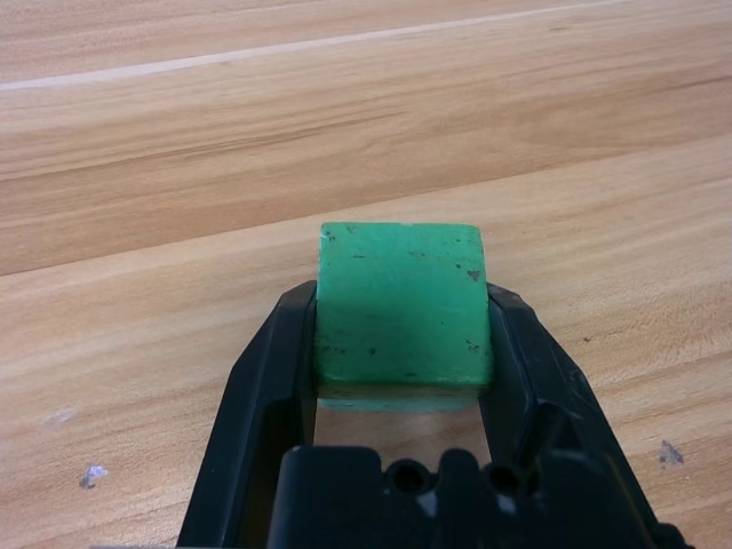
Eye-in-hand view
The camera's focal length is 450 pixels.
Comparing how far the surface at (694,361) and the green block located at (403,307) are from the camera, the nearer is the green block located at (403,307).
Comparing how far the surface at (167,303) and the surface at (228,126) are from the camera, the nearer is the surface at (167,303).
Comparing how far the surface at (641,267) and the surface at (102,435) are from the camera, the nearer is the surface at (102,435).
